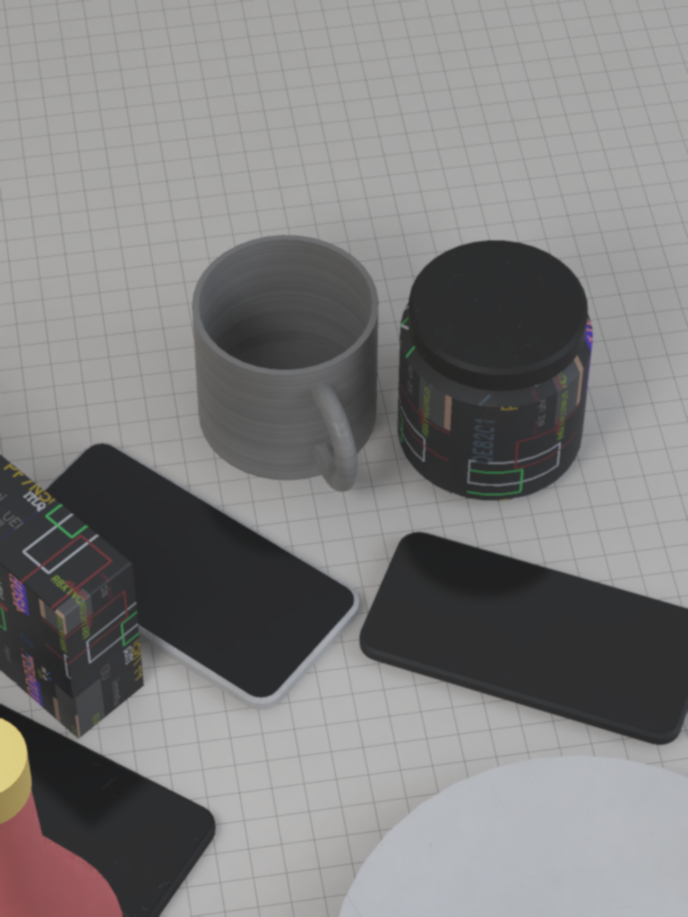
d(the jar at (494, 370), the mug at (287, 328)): 0.15 m
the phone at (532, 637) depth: 1.23 m
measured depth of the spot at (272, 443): 1.28 m
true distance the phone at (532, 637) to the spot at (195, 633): 0.15 m
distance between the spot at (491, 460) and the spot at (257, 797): 0.19 m
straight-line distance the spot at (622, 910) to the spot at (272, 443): 0.27 m
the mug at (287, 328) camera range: 1.34 m
